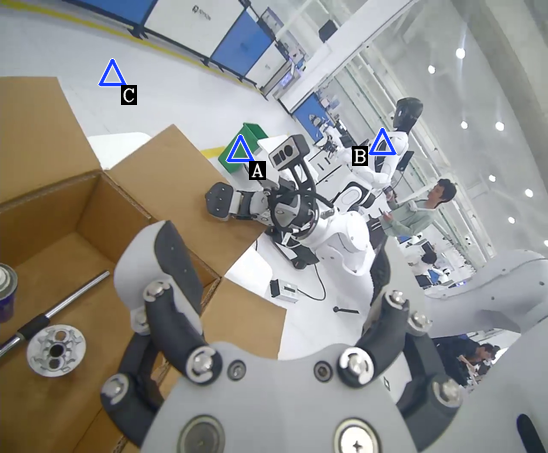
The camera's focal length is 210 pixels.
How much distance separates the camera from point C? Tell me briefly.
Maybe 5.3 feet.
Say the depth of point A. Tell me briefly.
Around 6.2 feet.
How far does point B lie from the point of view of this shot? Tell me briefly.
It's about 5.0 feet away.
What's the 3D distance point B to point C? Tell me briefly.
Somewhere around 7.5 feet.
